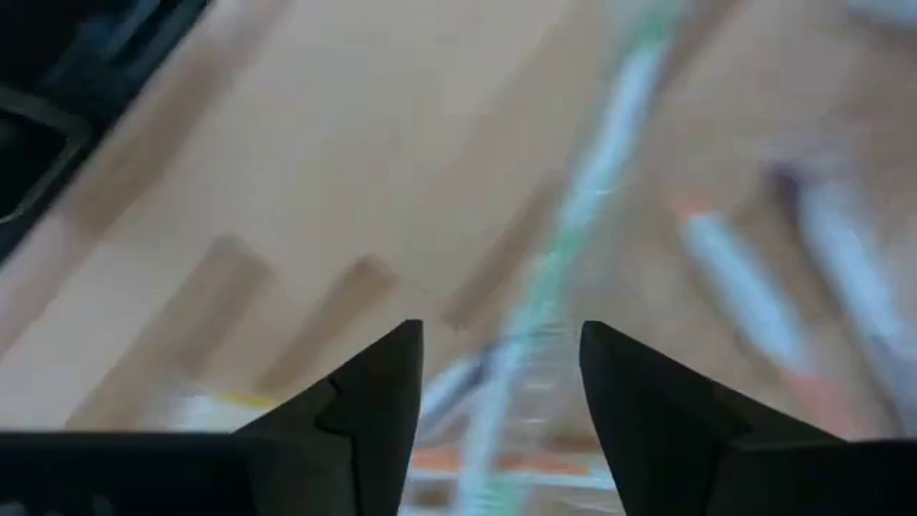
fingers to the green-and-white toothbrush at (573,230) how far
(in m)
0.061 metres
